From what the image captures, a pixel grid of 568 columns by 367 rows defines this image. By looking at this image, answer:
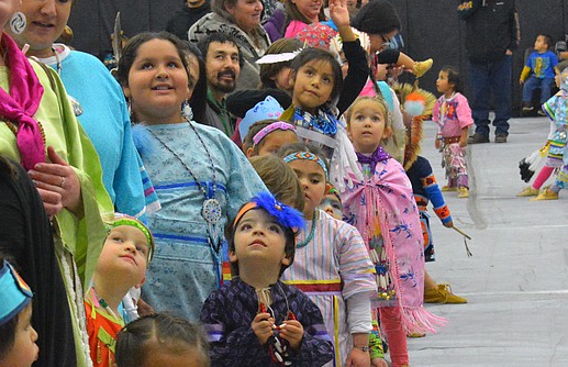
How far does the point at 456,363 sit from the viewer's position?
20.0ft

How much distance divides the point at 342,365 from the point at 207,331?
0.73 meters

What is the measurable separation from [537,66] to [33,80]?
15397mm

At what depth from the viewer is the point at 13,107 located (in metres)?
2.72

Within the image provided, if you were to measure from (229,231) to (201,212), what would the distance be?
0.10 meters

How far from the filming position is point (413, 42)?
18.3 meters

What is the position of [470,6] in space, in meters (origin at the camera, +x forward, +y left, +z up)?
(15.92, -2.20, 2.09)

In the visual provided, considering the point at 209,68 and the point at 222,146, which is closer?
the point at 222,146

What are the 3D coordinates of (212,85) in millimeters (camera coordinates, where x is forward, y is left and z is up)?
(4900, 256, 353)

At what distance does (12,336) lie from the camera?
7.08 ft

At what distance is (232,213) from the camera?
3.77 metres

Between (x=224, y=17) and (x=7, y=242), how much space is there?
3.68m

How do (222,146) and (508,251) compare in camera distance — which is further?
(508,251)

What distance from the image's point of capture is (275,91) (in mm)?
5210

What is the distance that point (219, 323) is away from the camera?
350 cm

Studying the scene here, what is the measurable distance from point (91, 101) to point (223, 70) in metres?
1.71

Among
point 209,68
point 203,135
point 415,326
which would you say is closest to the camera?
point 203,135

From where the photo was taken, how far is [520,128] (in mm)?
17096

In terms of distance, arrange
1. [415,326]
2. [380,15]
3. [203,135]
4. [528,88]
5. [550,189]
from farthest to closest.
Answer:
[528,88] > [550,189] > [380,15] > [415,326] > [203,135]

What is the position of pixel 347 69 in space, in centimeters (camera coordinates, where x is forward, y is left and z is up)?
(541, -26, 45)

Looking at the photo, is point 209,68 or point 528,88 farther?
point 528,88

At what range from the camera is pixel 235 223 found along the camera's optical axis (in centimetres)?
366

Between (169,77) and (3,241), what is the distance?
4.33 feet
